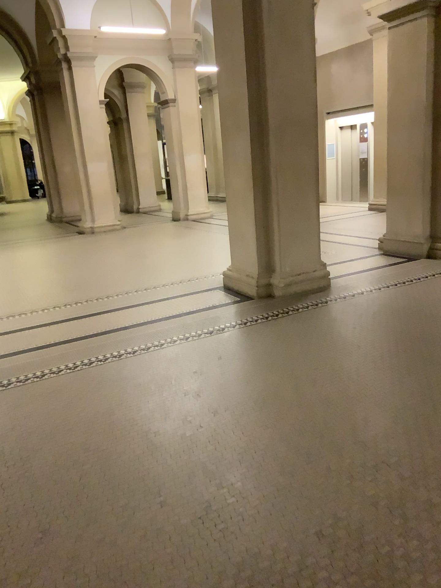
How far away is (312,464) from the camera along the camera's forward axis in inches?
96.1

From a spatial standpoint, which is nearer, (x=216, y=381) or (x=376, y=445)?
(x=376, y=445)

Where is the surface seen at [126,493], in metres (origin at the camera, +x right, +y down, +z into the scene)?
(-0.45, 0.99, 2.34)

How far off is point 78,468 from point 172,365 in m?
1.33

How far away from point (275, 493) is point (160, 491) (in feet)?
1.79

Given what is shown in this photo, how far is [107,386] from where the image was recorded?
3516 mm

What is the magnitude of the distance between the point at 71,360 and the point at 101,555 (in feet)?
7.35

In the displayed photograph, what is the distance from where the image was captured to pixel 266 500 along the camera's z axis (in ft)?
7.25

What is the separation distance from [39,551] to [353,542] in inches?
50.7

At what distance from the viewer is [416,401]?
2.94 m

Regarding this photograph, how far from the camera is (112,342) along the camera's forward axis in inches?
173

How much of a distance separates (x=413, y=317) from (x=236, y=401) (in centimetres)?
205

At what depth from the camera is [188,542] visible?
2014 mm

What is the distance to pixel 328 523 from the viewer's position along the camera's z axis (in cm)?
204

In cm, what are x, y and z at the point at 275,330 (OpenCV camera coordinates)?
(50, 39, 436)

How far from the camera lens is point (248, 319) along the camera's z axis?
4.74m

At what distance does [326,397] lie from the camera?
309cm

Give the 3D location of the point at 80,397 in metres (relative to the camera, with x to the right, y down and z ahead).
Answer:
(-0.96, 0.76, 3.37)

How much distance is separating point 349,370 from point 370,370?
14 cm
